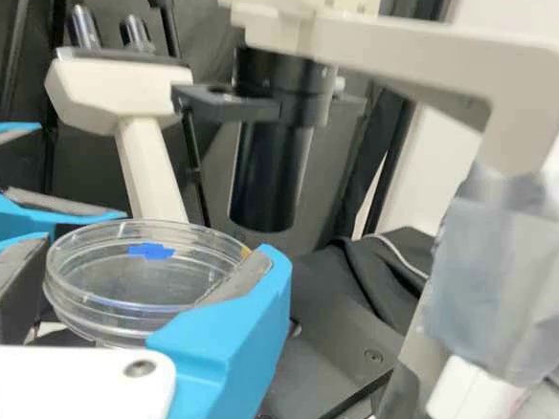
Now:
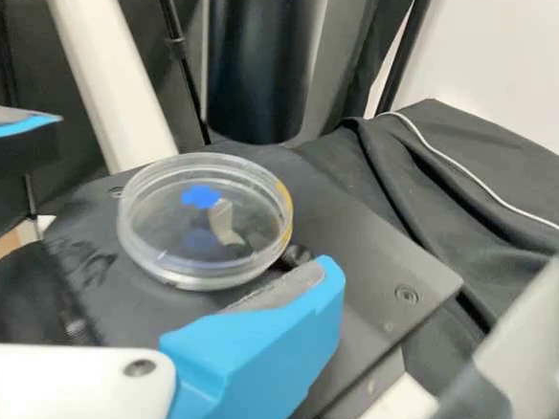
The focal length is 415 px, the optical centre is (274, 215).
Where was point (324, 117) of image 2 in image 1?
[317, 237]
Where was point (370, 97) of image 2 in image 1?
[356, 223]
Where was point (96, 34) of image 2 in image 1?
[152, 164]
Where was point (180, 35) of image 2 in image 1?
[198, 166]
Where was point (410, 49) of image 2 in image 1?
[387, 185]
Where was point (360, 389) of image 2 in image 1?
out of view
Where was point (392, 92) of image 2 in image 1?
[375, 220]
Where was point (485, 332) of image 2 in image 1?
out of view
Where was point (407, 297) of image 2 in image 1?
[374, 358]
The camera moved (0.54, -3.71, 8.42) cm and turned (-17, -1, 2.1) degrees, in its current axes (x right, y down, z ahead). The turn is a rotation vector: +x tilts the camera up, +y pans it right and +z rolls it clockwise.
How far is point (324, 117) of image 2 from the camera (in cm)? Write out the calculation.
Same point in image 1: (317, 237)
Lens distortion: small
With the camera's turn undone = (317, 237) rotated by (17, 1, -2.1) degrees = (324, 110)
Parallax in y = 110 - 117 = -7 px, too small to triangulate
Estimated depth ≈ 104.3 cm
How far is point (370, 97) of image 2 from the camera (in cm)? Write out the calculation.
Same point in image 1: (356, 223)
Lens distortion: small
With the camera's turn undone = (356, 223) rotated by (17, 1, -2.1) degrees = (365, 93)
Parallax in x = 365 - 370 = -5 px, too small to triangulate
Estimated depth ≈ 108.6 cm
